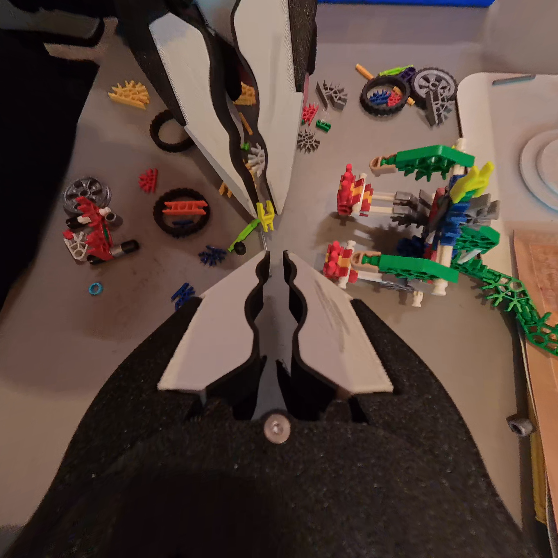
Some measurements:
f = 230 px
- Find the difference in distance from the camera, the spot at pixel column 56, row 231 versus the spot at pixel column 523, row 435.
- Close to 5 cm.
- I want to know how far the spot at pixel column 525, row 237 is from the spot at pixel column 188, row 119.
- 26 cm or so.
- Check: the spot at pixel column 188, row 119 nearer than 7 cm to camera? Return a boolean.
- False
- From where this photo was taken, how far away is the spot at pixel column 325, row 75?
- I'd estimate 24 cm.
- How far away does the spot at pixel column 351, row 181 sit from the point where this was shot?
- Maybe 17 cm.
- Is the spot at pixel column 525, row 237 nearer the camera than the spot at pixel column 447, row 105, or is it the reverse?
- The spot at pixel column 525, row 237 is closer to the camera.
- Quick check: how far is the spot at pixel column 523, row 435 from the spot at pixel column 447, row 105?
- Approximately 27 cm.
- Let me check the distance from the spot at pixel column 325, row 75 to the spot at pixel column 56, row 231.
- Roughly 29 cm.
